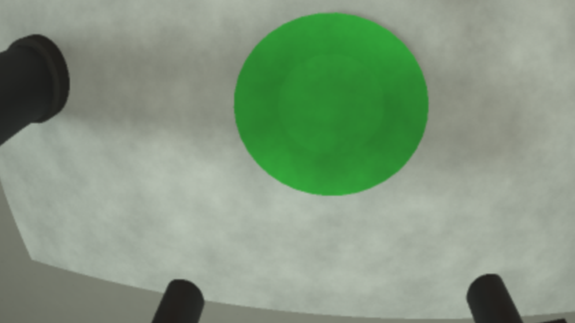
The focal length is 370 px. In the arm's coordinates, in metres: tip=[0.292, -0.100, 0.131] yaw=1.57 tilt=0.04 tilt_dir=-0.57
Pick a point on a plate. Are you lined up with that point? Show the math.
Plate: pixel (330, 104)
Where the gripper would land: (336, 105)
Error right in the picture ≈ -0.005 m
Error up in the picture ≈ 0.000 m
Picture right, in the arm's axes = (cos(yaw), sin(yaw)) = (cos(1.57), sin(1.57)) = (0.001, 1.000)
Picture up, in the arm's axes = (-sin(yaw), cos(yaw)) = (-1.000, 0.001)
Move = error right × picture right + error up × picture up = -0.005 × (0.001, 1.000) + 0.000 × (-1.000, 0.001) = (0.000, -0.005) m
New position = tip + move = (0.292, -0.100) + (0.000, -0.005) = (0.292, -0.105) m
Distance to move = √(0.000² + (-0.005)²) = 0.005 m
Lined up (within 0.02 m)? 0.005 < 0.02, so yes
